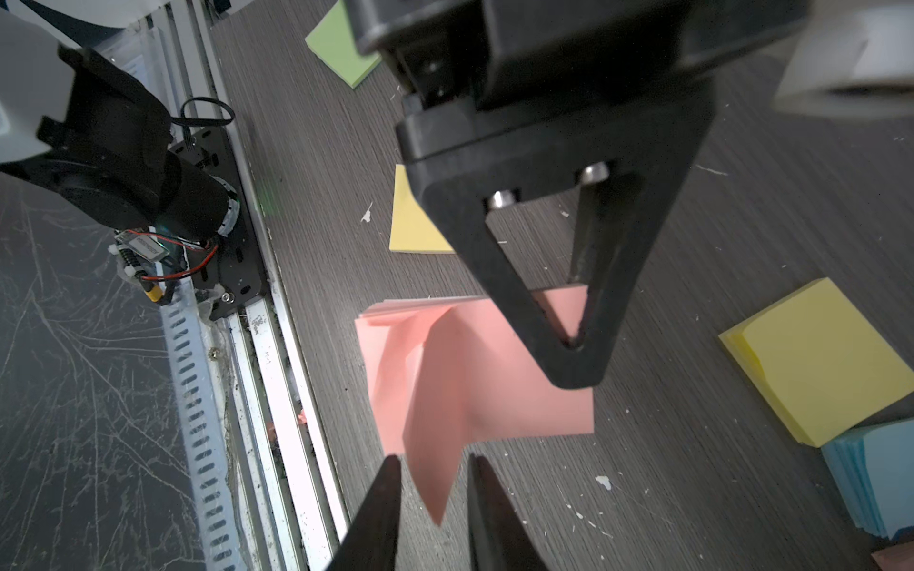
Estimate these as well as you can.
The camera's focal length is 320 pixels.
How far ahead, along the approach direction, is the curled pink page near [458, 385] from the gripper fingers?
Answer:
The approach-axis offset between the TCP and the curled pink page near [458, 385] is 0.8 inches.
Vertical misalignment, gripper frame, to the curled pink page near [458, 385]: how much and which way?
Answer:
From the hand camera's perspective, the curled pink page near [458, 385] is offset from the gripper centerline by 0.5 inches up.
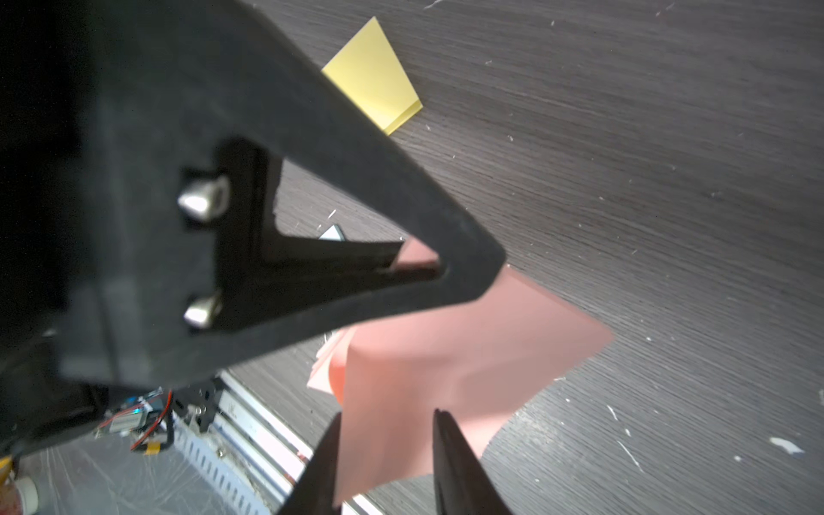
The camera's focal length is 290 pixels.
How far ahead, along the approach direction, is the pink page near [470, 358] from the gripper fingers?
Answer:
The approach-axis offset between the TCP and the pink page is 0.4 inches.
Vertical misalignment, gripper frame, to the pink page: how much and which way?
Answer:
From the hand camera's perspective, the pink page is offset from the gripper centerline by 0.7 inches up.
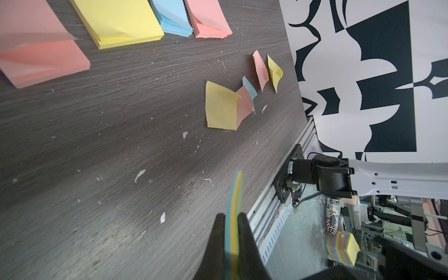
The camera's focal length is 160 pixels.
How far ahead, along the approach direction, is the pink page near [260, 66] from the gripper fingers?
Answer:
The approach-axis offset between the TCP and the pink page near [260, 66] is 13.9 inches.
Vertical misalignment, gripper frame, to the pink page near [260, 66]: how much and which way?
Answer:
From the hand camera's perspective, the pink page near [260, 66] is offset from the gripper centerline by 2.1 inches up.
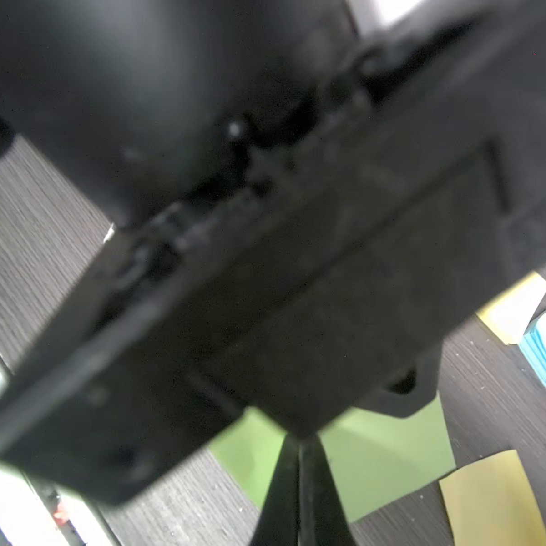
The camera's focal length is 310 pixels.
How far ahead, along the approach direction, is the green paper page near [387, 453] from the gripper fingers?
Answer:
The approach-axis offset between the TCP and the green paper page near [387, 453] is 0.5 inches.
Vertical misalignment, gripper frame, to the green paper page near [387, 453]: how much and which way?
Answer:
From the hand camera's perspective, the green paper page near [387, 453] is offset from the gripper centerline by 0.7 inches down.
